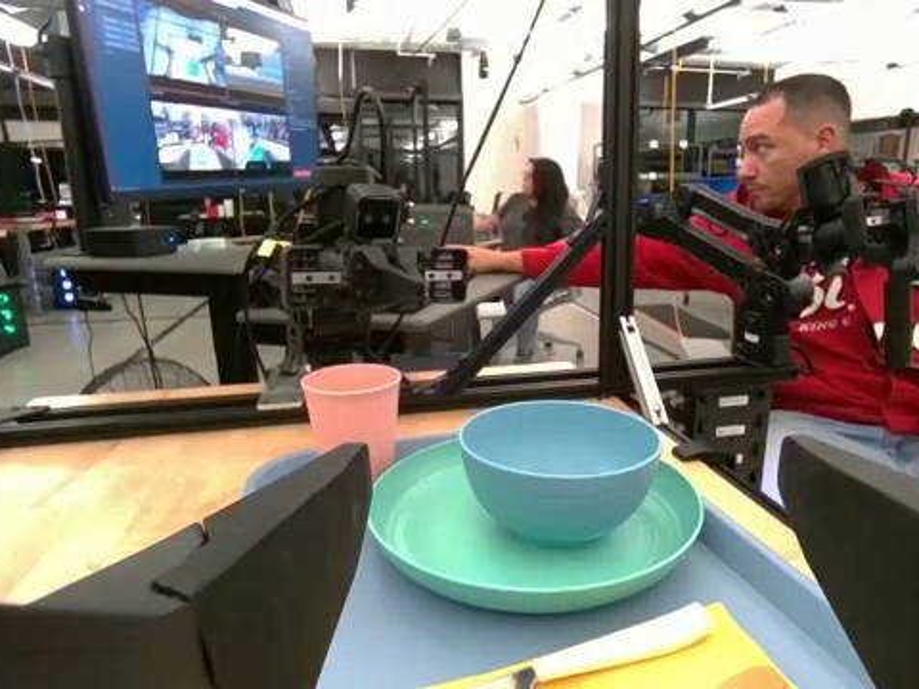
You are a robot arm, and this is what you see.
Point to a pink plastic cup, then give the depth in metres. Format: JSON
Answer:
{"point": [351, 410], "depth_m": 0.50}
